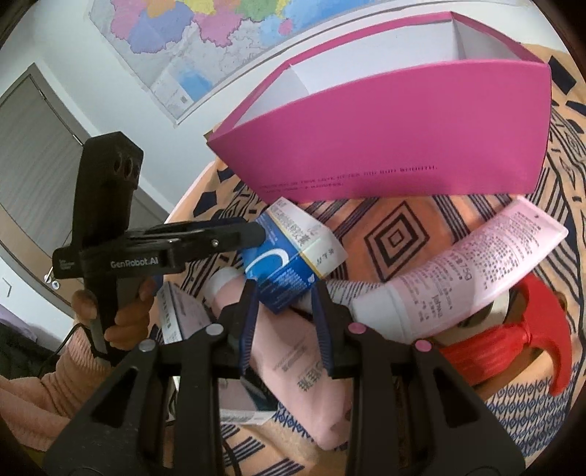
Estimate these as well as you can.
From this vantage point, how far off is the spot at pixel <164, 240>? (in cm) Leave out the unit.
11.7
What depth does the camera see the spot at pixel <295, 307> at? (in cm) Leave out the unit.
14.7
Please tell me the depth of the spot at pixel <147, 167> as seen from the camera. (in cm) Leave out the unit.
103.2
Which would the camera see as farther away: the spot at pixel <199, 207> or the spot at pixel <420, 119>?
spot at pixel <199, 207>
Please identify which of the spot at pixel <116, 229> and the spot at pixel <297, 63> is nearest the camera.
spot at pixel <116, 229>
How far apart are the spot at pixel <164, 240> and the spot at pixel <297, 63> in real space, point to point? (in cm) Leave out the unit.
35.0
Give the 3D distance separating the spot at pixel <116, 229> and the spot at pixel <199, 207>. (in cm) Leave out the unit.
25.4
